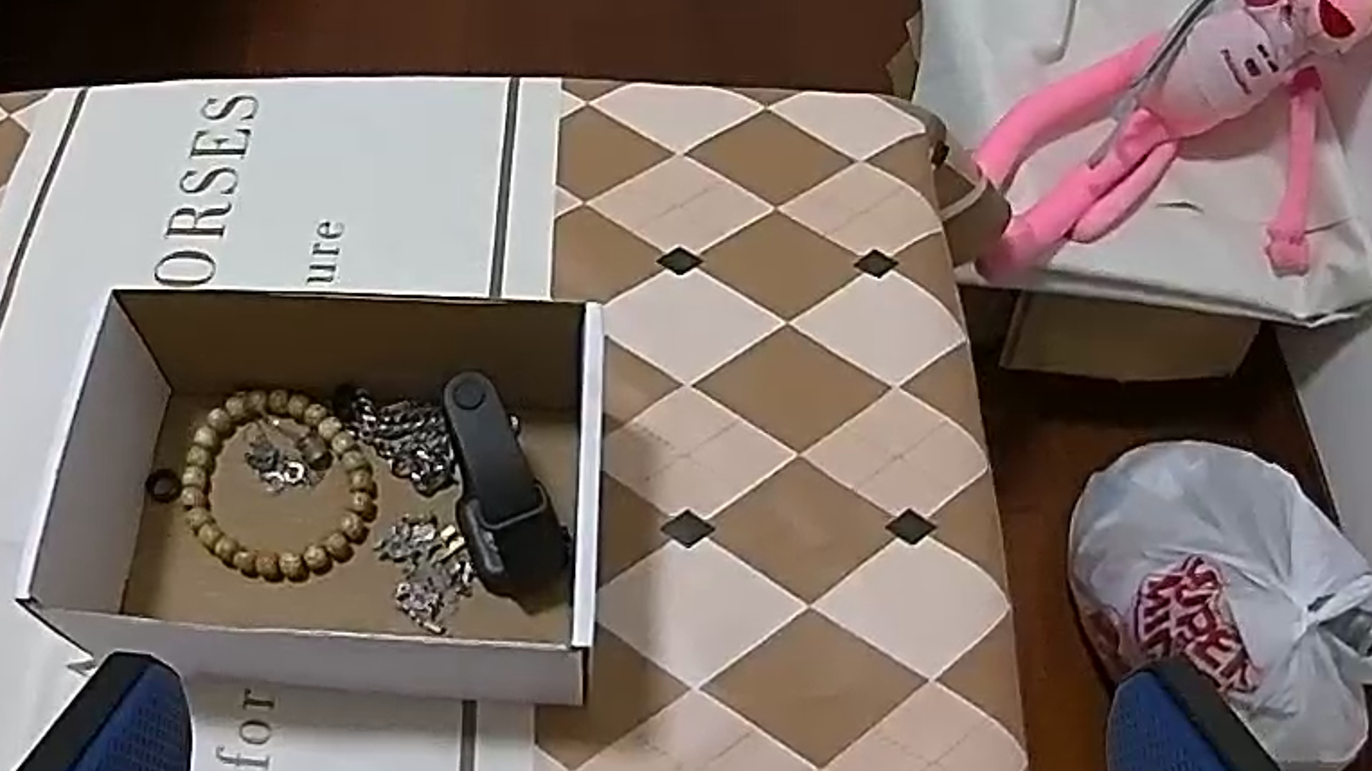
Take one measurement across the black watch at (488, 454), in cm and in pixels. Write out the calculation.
True span ~ 8.1 cm
Edge pixels: (462, 372), (534, 598)
Apparent span = sqrt((534 - 462)**2 + (598 - 372)**2) = 237 px
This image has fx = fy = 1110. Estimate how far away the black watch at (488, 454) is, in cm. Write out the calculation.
Distance = focal length * true span / apparent span = 1110 * 8.1 / 237 = 37.9 cm
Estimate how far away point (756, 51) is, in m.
1.182
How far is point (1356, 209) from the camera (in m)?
0.757
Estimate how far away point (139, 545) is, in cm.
38.1
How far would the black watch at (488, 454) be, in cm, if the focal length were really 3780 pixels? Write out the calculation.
Distance = focal length * true span / apparent span = 3780 * 8.1 / 237 = 129.2 cm
